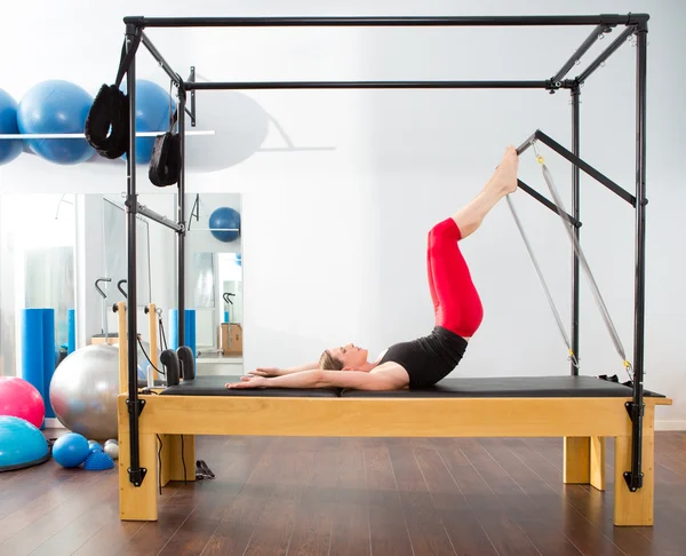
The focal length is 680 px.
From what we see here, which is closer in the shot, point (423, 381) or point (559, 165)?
point (423, 381)

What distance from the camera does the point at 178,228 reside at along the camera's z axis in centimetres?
323

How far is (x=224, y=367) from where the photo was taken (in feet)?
15.2

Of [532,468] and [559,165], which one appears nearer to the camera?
[532,468]

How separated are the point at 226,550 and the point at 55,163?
293 cm

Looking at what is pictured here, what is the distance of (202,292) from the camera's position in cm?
456

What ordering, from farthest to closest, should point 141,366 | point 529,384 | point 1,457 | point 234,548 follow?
point 141,366 > point 1,457 > point 529,384 > point 234,548

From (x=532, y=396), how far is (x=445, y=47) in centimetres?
290

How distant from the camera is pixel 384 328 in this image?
465cm

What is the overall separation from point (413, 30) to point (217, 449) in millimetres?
3056

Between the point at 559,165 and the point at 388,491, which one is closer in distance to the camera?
the point at 388,491

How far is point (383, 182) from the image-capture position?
466 cm

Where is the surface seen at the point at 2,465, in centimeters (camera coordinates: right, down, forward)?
(-169, 93, 339)

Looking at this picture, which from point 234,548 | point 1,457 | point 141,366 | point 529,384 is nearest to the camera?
point 234,548

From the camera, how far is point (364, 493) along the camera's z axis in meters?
2.99

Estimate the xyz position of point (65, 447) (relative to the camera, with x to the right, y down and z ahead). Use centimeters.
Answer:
(-138, 85, 340)

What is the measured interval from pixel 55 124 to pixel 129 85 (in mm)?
1583

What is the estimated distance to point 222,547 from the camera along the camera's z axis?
2330 mm

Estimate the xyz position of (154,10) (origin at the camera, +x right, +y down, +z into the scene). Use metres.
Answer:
(-1.30, -1.84, 4.70)

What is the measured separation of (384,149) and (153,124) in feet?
5.09

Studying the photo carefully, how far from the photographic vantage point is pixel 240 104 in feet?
15.4

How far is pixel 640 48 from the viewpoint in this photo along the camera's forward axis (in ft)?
8.35

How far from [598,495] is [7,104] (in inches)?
152
